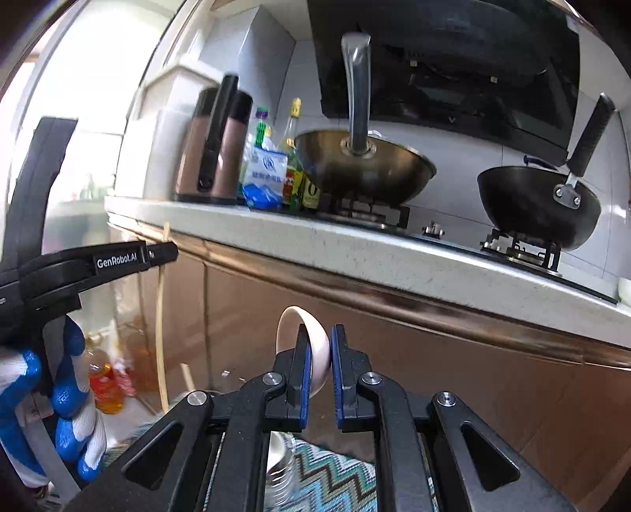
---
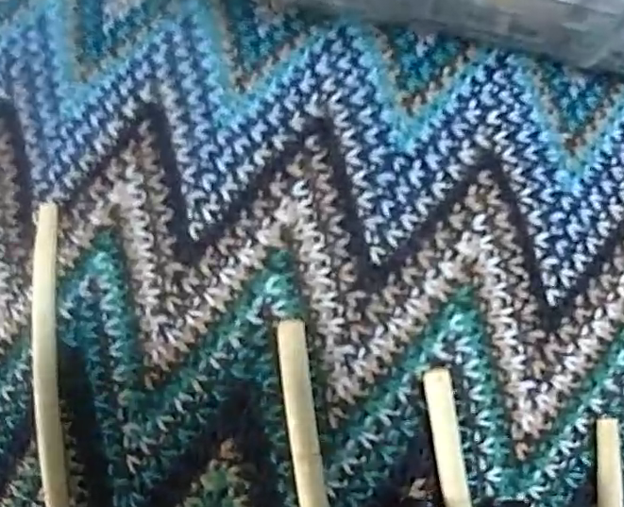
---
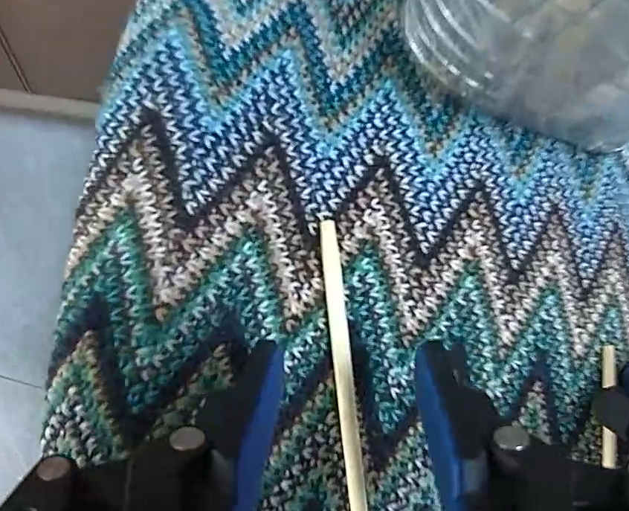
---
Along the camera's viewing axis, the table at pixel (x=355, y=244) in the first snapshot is 0.242 m out.
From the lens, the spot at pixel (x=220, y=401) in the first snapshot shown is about 0.062 m away.
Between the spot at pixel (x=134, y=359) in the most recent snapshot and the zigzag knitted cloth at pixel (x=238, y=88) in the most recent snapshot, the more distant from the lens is the zigzag knitted cloth at pixel (x=238, y=88) in the most recent snapshot.
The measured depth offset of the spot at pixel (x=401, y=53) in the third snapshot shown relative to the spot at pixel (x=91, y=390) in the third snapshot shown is 0.055 m.
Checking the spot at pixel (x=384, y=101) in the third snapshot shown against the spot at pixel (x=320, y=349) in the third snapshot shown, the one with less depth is the spot at pixel (x=320, y=349) in the third snapshot shown.
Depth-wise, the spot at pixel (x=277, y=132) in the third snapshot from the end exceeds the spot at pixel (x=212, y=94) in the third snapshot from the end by 0.522 m.
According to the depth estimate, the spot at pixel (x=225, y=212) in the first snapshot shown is 0.305 m from the camera.
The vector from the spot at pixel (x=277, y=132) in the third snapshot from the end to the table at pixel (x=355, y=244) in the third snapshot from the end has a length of 0.865 m.
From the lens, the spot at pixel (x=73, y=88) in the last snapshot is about 0.485 m away.
